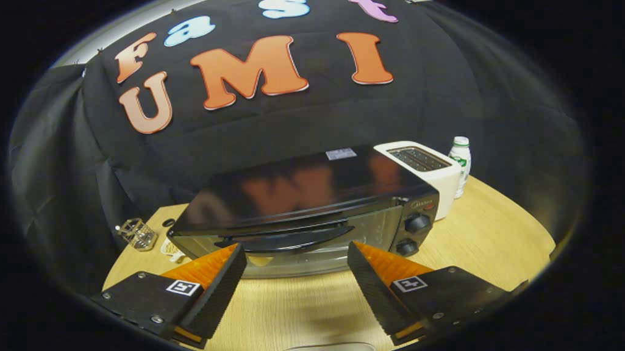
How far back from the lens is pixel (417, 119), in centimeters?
69.6 centimeters
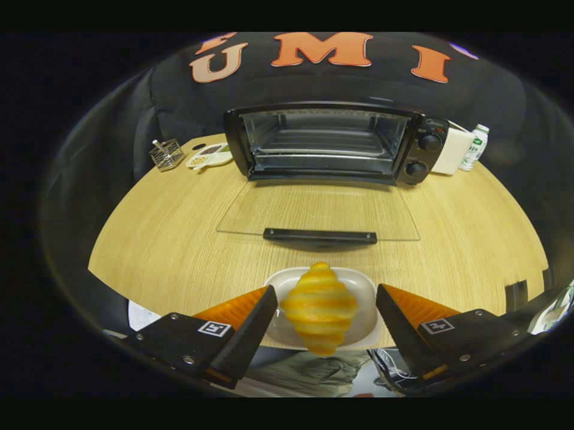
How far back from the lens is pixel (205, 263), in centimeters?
27.5 centimeters
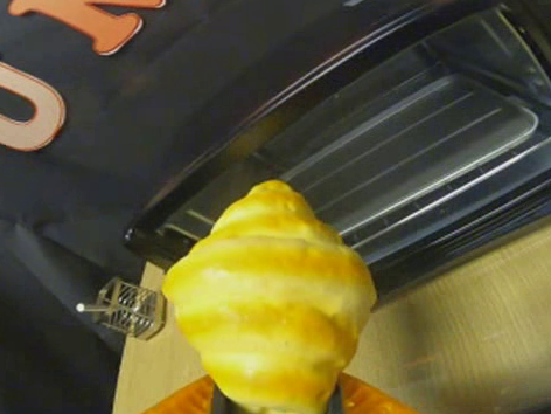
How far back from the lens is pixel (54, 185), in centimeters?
87.9 centimeters
